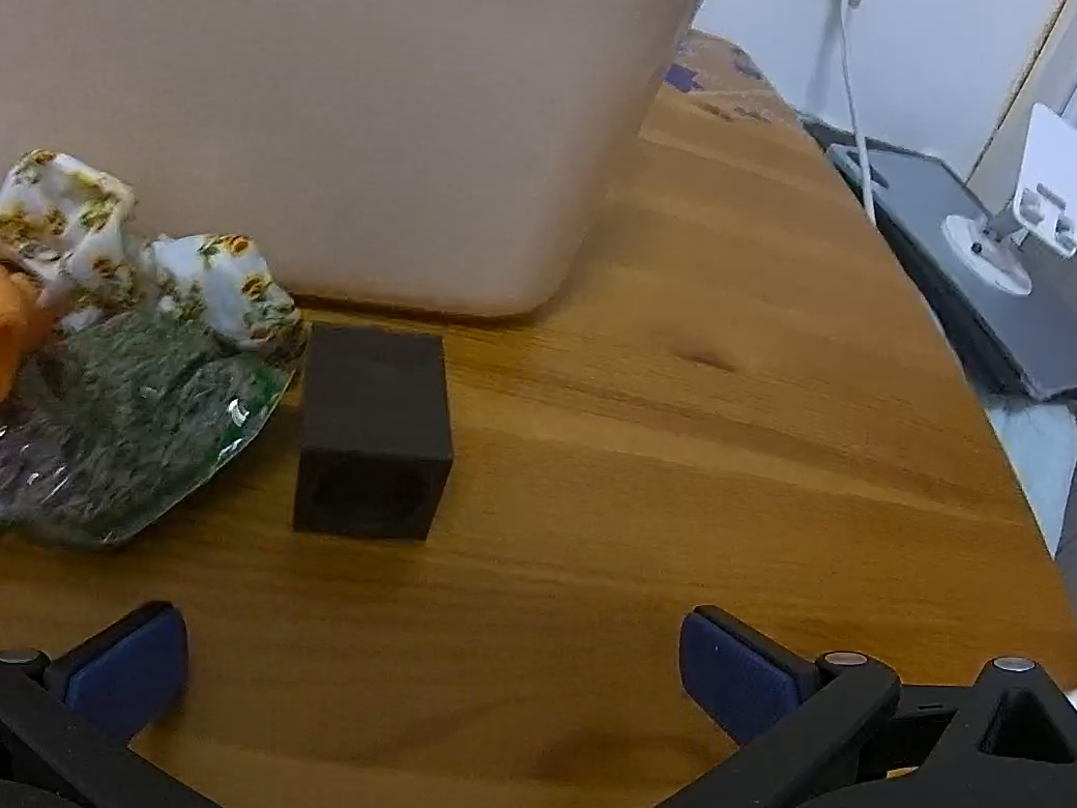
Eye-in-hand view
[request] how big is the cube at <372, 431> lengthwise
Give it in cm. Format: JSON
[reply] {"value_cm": 4.9}
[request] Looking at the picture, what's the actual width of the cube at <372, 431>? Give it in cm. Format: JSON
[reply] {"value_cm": 3.2}
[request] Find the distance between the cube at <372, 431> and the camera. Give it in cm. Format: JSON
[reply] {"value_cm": 16.1}
